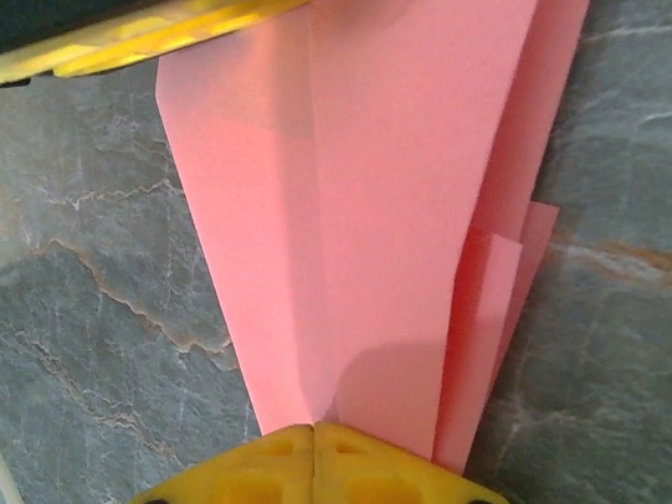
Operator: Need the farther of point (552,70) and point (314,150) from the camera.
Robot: Point (314,150).
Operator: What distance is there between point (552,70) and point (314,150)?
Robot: 4.3 centimetres.
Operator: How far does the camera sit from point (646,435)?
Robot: 6.3 centimetres.
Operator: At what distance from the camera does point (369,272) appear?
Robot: 8.6 centimetres.
